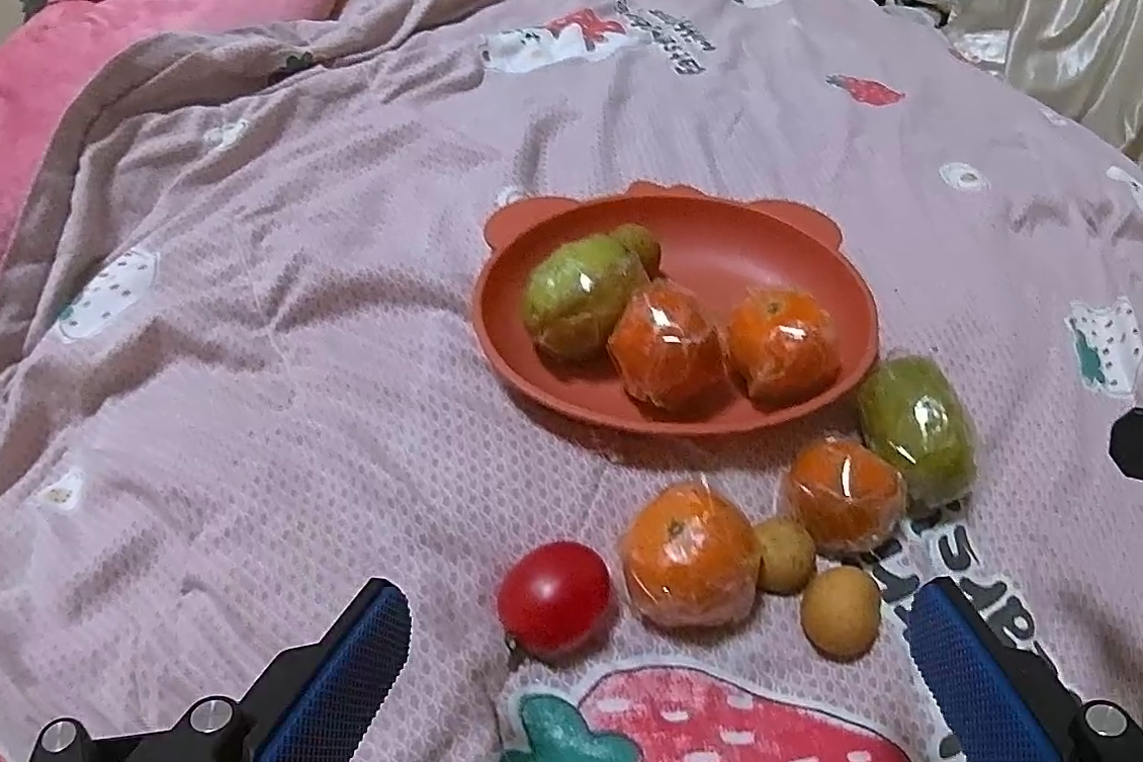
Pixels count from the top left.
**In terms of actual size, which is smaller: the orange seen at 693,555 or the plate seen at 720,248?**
orange

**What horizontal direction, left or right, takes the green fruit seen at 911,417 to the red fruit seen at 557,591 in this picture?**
left

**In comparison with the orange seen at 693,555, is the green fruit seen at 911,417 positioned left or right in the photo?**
right

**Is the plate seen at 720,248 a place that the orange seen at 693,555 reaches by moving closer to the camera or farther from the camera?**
farther

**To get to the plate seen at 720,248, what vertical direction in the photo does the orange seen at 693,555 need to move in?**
up

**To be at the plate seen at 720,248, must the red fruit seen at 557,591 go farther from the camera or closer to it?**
farther

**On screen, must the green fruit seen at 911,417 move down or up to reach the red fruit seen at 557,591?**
down

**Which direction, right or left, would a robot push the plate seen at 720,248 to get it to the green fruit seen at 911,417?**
right

